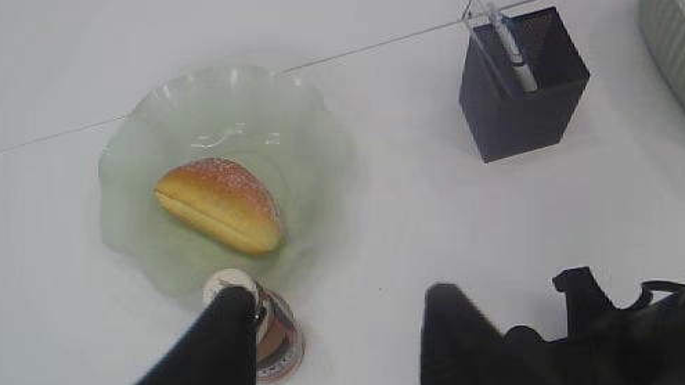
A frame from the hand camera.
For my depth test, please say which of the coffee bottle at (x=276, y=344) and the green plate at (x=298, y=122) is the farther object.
The more distant is the green plate.
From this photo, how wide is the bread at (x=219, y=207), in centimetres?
6.4 centimetres wide.
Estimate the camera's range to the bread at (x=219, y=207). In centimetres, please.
It's about 54.8 centimetres away.
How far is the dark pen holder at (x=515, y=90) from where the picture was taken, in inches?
I'd estimate 21.4 inches.
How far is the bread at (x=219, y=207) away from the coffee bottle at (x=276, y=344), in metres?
Close to 0.133 metres.
